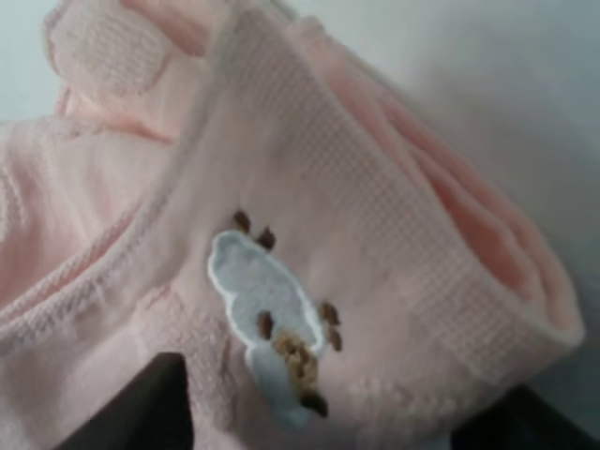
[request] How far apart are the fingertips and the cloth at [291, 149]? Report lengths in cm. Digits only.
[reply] 5.1
